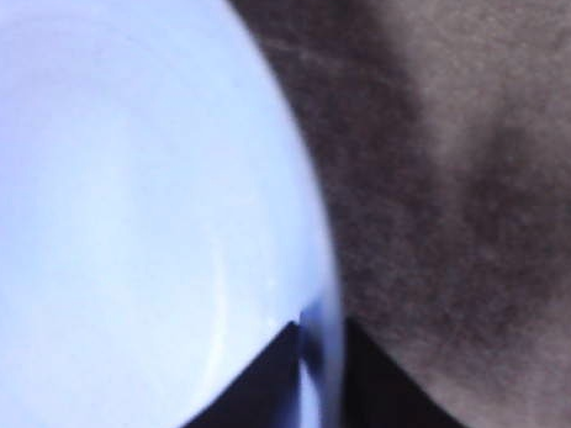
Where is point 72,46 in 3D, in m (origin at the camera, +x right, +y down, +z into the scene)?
(-0.052, -0.041, 0.140)

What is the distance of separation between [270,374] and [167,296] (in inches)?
1.98

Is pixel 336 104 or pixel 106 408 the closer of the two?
pixel 336 104

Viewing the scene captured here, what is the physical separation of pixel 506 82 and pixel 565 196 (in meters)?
0.02

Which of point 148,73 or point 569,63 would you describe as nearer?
point 569,63

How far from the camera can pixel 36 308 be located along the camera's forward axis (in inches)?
6.19

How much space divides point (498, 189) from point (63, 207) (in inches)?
4.22

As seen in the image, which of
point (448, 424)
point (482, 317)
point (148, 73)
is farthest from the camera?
point (148, 73)

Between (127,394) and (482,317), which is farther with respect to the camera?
(127,394)

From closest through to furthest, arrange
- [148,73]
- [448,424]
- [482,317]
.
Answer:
[448,424]
[482,317]
[148,73]

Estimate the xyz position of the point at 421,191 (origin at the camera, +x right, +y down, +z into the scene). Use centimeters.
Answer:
(2.8, -0.5, 11.3)

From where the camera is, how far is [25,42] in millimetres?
146

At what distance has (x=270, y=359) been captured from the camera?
0.10 meters

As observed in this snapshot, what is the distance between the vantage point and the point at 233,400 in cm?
8.8

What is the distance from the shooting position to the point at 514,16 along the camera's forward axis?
0.10 meters

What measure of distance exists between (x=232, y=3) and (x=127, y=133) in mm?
40

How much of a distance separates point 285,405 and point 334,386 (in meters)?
0.02

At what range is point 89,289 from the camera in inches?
5.86

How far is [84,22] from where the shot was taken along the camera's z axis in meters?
0.14

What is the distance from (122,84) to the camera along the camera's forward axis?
0.14m

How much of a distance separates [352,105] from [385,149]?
0.47 inches

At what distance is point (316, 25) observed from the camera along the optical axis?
0.12 m

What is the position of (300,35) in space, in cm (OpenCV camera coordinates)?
(0.3, -3.9, 12.0)
